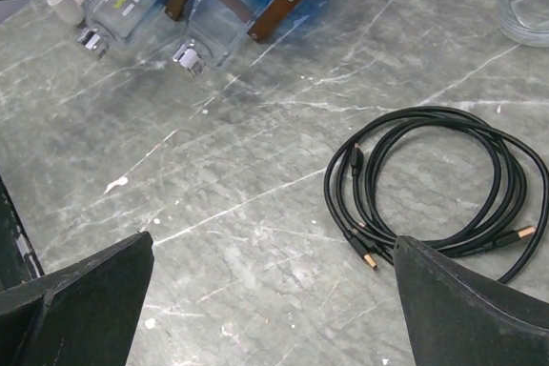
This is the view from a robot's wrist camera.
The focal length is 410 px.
teleop check: sideways distance from claw to the bottle at column 233, row 0 (cm)? Just the number. Count right as positive.
-5.2
how far in front of the tool tip is the bottle at column 233, row 0, along the approach
(in cm) Just the number.
34.7
